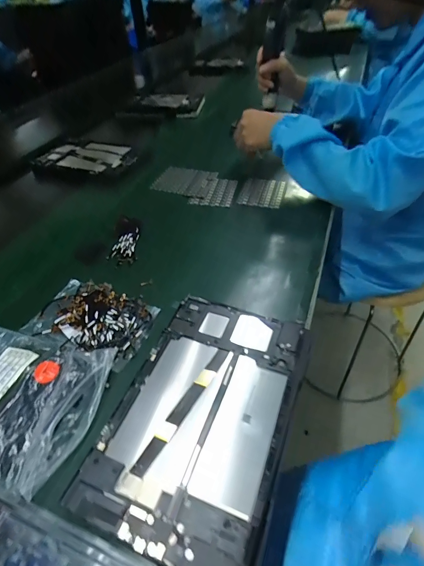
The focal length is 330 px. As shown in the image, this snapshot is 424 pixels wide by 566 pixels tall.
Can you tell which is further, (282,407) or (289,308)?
(289,308)

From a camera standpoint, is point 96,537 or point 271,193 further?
point 271,193

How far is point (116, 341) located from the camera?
1.291 feet

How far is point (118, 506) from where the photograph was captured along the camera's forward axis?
258mm

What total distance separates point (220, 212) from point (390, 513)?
46.2cm

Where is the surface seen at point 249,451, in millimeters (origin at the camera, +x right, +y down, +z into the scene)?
(32, 143, 283)

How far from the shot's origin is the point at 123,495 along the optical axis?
0.864 ft

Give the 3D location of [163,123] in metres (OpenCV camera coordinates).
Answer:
(-0.151, -0.502, 1.039)

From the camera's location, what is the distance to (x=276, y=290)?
45.1cm

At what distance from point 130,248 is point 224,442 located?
13.04 inches

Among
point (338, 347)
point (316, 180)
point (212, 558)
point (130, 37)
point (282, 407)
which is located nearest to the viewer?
point (212, 558)

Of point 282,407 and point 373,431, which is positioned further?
point 373,431

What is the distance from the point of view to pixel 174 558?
234 mm

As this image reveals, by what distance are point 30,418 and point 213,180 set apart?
1.687 ft

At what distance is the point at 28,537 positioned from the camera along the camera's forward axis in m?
0.259

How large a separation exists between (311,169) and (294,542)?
0.521m

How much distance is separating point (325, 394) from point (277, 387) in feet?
2.879

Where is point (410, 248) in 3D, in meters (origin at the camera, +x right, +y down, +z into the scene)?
(0.420, -0.072, 0.697)

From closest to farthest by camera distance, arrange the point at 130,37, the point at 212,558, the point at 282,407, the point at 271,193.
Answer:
the point at 212,558, the point at 282,407, the point at 271,193, the point at 130,37

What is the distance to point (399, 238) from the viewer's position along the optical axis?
2.283 feet

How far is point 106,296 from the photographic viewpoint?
1.481 feet

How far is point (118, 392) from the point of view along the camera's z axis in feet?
1.102

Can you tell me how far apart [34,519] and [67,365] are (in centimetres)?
13.8
